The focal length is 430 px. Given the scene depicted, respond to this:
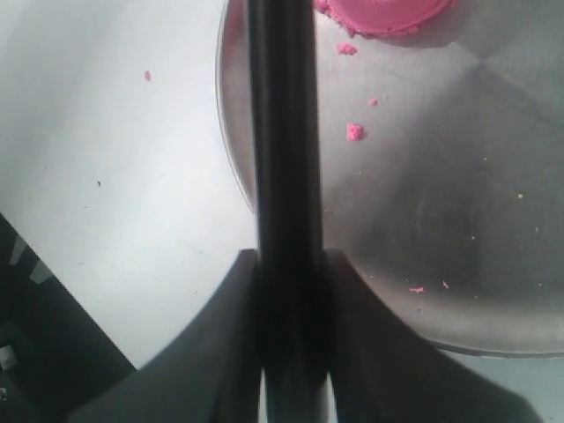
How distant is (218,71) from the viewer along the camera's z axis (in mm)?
246

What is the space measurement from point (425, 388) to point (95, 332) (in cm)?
27.3

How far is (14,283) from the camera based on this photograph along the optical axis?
12.29 inches

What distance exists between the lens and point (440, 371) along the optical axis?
0.07m

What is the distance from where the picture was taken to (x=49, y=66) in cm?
29.6

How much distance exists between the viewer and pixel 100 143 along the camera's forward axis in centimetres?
28.1

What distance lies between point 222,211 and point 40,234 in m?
0.14

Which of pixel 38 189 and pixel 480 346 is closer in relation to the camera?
pixel 480 346

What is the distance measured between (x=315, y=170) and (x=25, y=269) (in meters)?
0.28

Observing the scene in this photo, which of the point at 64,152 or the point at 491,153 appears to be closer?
the point at 491,153

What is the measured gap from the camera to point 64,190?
0.29 m

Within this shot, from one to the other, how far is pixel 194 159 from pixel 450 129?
0.460ft

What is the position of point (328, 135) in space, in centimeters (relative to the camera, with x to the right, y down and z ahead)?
(2.5, -3.0, 22.5)

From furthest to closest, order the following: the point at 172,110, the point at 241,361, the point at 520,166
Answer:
1. the point at 172,110
2. the point at 520,166
3. the point at 241,361

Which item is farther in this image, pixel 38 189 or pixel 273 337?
pixel 38 189

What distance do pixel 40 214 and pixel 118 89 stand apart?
105 millimetres

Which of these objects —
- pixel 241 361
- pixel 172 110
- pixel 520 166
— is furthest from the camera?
pixel 172 110

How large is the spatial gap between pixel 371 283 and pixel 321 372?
155 mm

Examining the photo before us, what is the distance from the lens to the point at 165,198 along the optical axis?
263 millimetres

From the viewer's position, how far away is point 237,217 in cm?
24.6

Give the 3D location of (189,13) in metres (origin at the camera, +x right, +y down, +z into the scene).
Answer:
(-0.053, -0.105, 0.256)

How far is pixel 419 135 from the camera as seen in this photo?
0.21 meters

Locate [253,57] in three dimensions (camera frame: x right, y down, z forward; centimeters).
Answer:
(-0.6, -3.1, 10.0)
